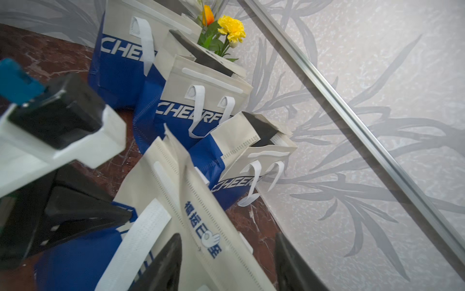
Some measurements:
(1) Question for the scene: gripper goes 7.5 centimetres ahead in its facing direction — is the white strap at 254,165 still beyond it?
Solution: yes
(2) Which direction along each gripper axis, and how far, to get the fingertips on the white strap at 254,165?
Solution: right 4.6 centimetres, down 7.0 centimetres, forward 18.4 centimetres
